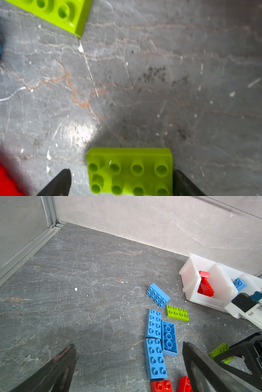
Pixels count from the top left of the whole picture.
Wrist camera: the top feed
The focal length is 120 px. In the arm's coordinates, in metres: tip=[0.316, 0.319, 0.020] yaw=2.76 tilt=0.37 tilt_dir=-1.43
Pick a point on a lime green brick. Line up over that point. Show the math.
Lime green brick: at (130, 178)
Where the gripper would land: (120, 175)
Gap right in the picture ~ 0.008 m
Gap up in the picture ~ 0.002 m
Picture right, in the arm's axes = (cos(yaw), sin(yaw)) = (cos(2.76), sin(2.76)) = (-0.928, 0.372)
Picture up, in the arm's axes = (-sin(yaw), cos(yaw)) = (-0.372, -0.928)
Move = gap right * picture right + gap up * picture up = 0.008 * (-0.928, 0.372) + 0.002 * (-0.372, -0.928) = (-0.008, 0.001) m
New position = tip + move = (0.316, 0.319) + (-0.008, 0.001) = (0.308, 0.320) m
Length of the move = sqrt((-0.008)**2 + 0.001**2) = 0.008 m
Lined up before moving (within 0.02 m)? 0.008 < 0.02, so yes
